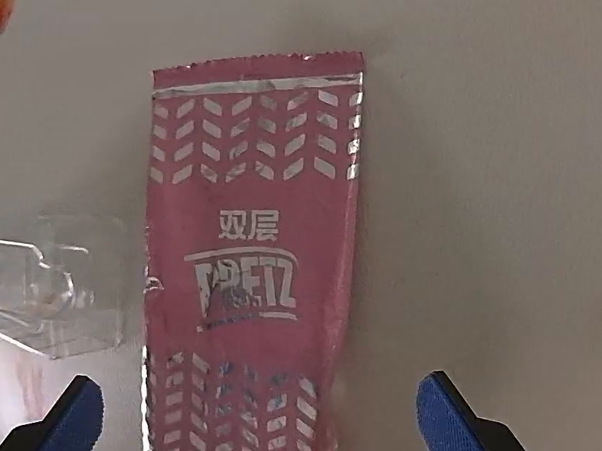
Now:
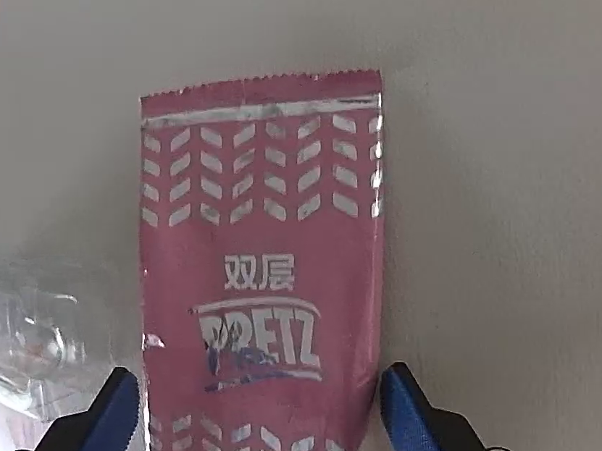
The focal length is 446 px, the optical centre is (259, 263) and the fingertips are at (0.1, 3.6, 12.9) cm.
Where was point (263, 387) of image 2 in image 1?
[247, 327]
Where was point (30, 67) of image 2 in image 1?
[55, 41]
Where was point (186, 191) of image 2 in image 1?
[189, 153]
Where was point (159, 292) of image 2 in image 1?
[162, 241]
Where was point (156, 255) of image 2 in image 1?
[161, 208]
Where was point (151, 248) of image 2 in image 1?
[156, 202]
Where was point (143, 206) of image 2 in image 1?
[151, 165]
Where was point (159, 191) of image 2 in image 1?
[165, 152]
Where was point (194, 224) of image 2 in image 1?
[195, 182]
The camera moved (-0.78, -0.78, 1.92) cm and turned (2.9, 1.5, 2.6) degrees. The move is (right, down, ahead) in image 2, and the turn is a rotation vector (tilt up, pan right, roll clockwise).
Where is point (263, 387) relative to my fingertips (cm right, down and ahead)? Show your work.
Match in image 1: (247, 327)
Lens distortion: too large to triangulate
Depth by eye ~ 12.6 cm
Right of the camera = (x - centre x) * depth / focal length = (263 - 259) * 12.6 / 446 = 0.1 cm
Down from the camera = (y - centre y) * depth / focal length = (387 - 263) * 12.6 / 446 = 3.5 cm
From the fingertips = (right, down, depth) - fingertips = (0.1, 3.5, 12.6) - (0.1, 3.6, 12.9) = (0.0, -0.1, -0.3) cm
Would closing now pinch that exact spot? yes
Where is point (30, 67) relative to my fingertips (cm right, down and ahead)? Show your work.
Match in image 1: (55, 41)
Lens distortion: too large to triangulate
Depth by eye ~ 20.6 cm
Right of the camera ~ -12.7 cm
Down from the camera ~ -10.9 cm
From the fingertips = (right, down, depth) - fingertips = (-12.7, -10.9, 20.6) - (0.1, 3.6, 12.9) = (-12.8, -14.5, 7.7) cm
Would closing now pinch that exact spot? no
